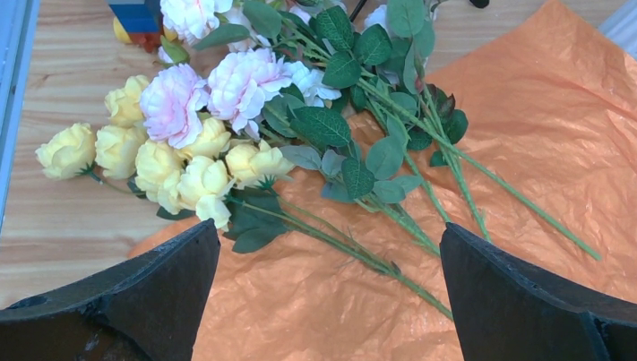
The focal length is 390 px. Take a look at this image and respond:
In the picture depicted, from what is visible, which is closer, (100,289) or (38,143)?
(100,289)

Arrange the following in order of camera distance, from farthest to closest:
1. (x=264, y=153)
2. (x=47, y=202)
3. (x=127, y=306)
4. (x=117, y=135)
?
1. (x=47, y=202)
2. (x=117, y=135)
3. (x=264, y=153)
4. (x=127, y=306)

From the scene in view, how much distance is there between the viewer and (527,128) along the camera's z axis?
0.390m

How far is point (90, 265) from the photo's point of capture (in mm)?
349

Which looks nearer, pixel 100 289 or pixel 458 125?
pixel 100 289

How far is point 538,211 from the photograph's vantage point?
36.2 cm

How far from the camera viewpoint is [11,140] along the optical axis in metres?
0.414

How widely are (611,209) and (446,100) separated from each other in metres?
0.195

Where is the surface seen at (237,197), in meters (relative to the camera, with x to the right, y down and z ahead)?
(-0.068, 0.015, 0.330)

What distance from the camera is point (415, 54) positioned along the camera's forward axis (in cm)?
36.2

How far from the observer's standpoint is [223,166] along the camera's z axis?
31.6 cm

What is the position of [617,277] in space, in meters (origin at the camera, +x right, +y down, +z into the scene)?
(0.289, 0.093, 0.357)

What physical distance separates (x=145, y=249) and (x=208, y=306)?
79 mm

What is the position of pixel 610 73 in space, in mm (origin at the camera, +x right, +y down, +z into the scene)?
(301, -110, 384)

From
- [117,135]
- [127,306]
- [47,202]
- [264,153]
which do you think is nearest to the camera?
[127,306]

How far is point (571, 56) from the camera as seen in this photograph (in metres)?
0.410

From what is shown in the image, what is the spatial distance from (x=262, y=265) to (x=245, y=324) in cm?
5.2

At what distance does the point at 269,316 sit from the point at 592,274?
30.7cm

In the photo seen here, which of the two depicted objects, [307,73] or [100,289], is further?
[307,73]

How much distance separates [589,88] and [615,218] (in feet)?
0.456

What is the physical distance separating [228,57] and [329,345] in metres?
0.254

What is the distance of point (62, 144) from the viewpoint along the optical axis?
0.336 metres

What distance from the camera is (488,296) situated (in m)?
0.103
